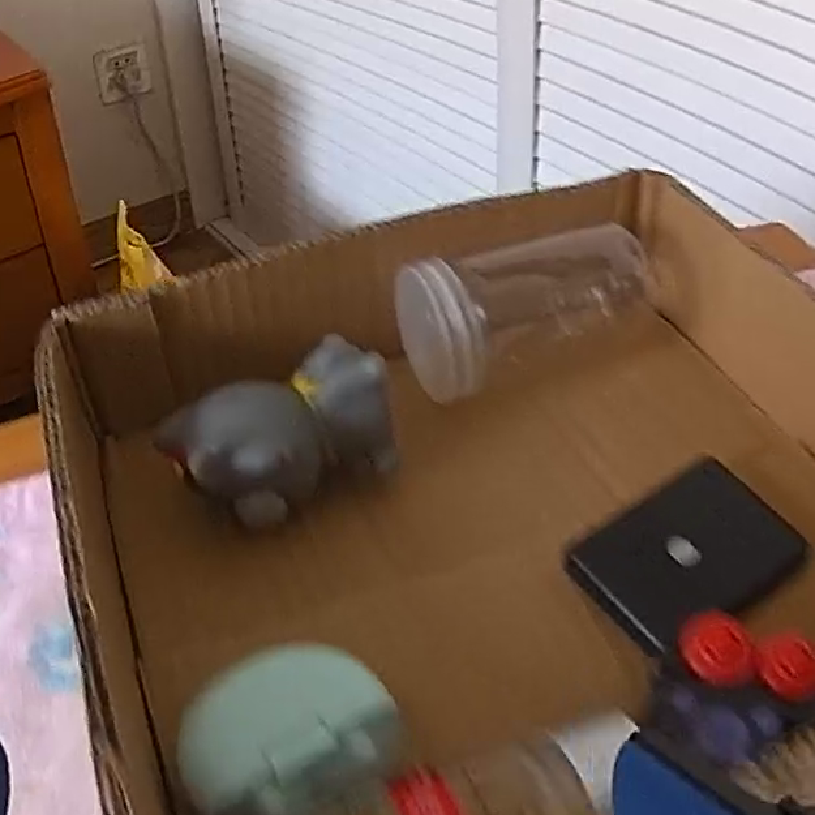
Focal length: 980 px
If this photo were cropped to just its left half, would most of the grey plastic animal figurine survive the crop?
yes
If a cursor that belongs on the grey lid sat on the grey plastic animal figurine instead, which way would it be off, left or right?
left
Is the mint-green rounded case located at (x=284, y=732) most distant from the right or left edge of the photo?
right
